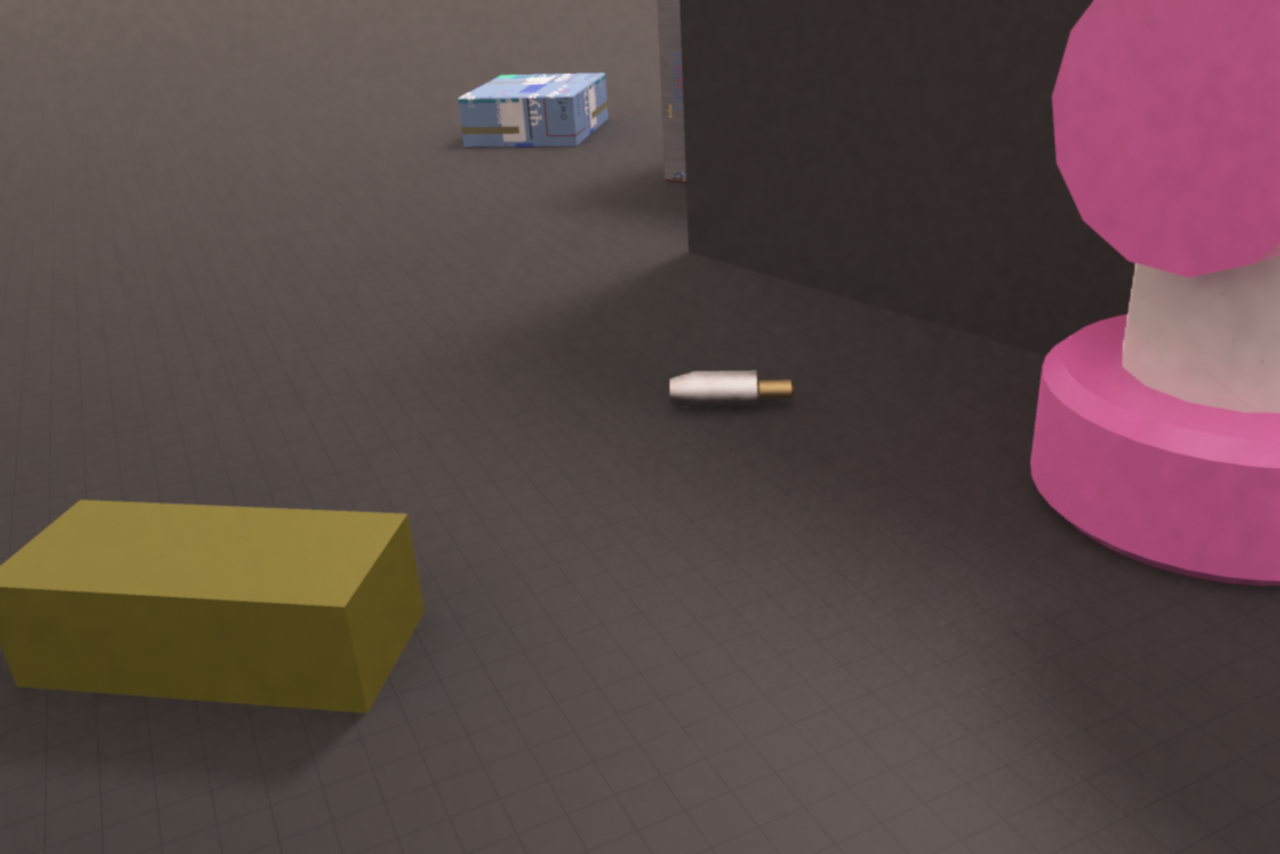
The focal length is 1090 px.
Would you say the block @ column 213, row 603 or the plug @ column 725, row 390 is farther from the camera? From the camera's viewpoint, the farther of the block @ column 213, row 603 and the plug @ column 725, row 390 is the plug.
How far is the box @ column 534, row 110 from where the picture was taken? From where the picture was taken, the box @ column 534, row 110 is about 660 mm away.
Any idea how far the box @ column 534, row 110 is from the plug @ column 725, row 390? The real-world distance between the box @ column 534, row 110 and the plug @ column 725, row 390 is approximately 395 mm.
what is distance of the surface at column 1027, row 574 to the camera Along the camera's viewing axis, the surface at column 1027, row 574 is 244 mm out.
